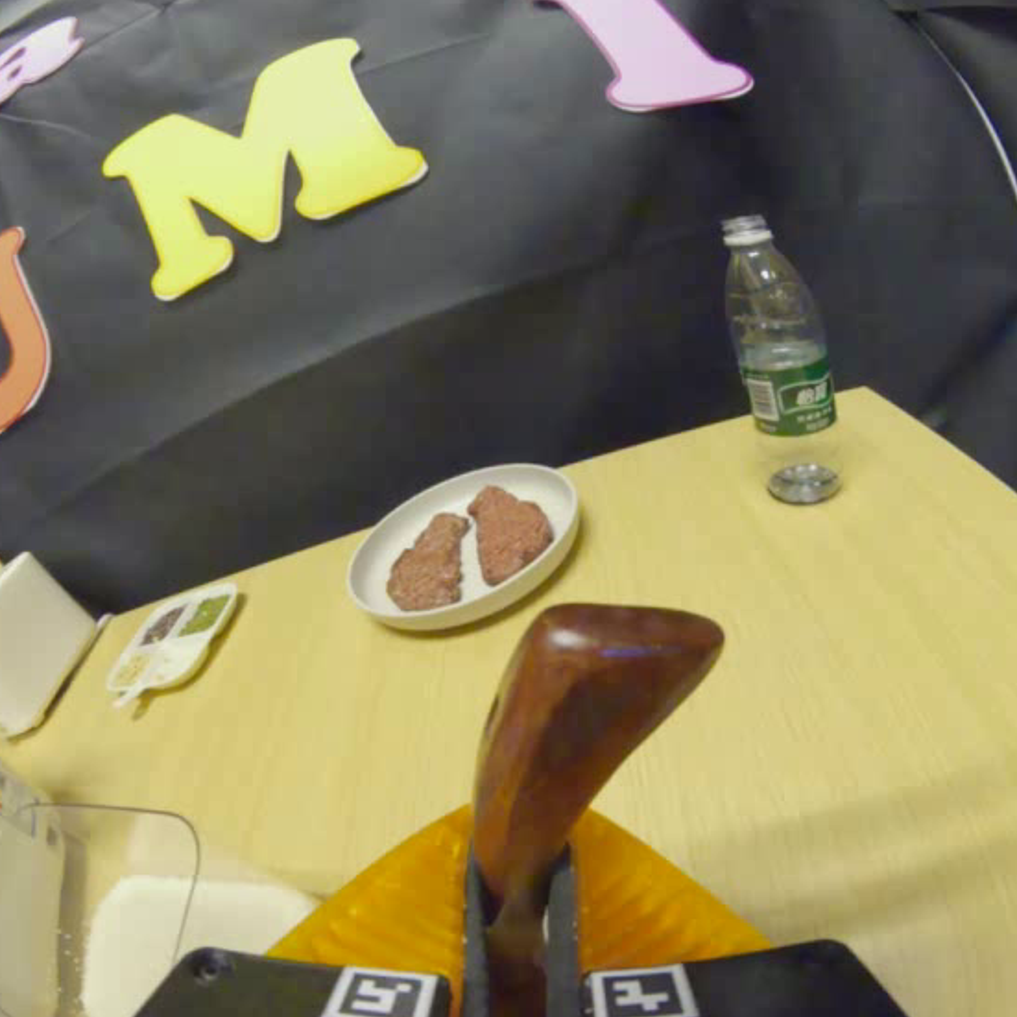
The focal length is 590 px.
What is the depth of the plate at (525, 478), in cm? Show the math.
Physical size ≈ 19.8 cm
Edges: (354, 599), (576, 498)
Apparent size = √((576 − 354)² + (599 − 498)²) = 244 px
Depth = focal length × physical size / apparent size = 590 × 19.8 / 244 = 47.9 cm
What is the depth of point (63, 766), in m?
0.448
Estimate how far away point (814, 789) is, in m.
0.220
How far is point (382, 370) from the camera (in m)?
0.604
